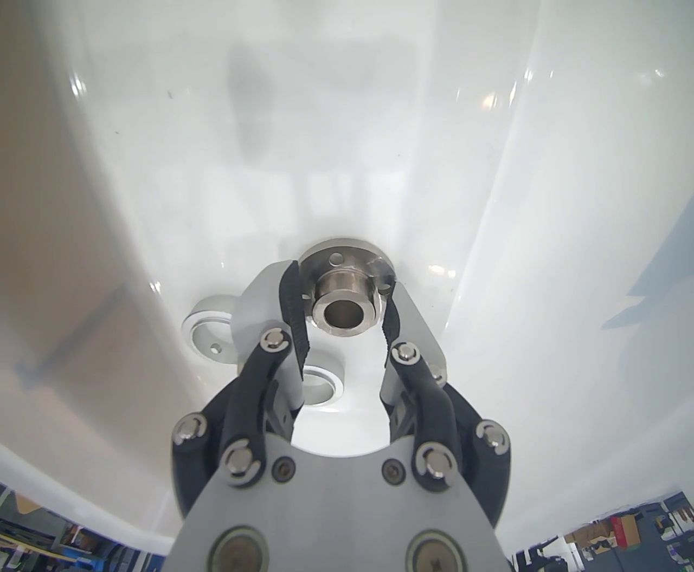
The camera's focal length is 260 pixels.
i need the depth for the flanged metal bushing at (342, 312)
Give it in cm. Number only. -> 12.3
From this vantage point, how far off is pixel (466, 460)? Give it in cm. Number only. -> 6.7
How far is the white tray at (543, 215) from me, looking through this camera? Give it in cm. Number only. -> 11.5
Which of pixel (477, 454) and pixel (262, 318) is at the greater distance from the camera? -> pixel (262, 318)
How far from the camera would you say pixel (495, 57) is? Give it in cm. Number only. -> 8.4
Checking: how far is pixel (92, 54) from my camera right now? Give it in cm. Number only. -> 8.4
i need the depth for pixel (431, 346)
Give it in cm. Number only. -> 9.5
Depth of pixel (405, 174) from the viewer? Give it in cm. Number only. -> 10.7
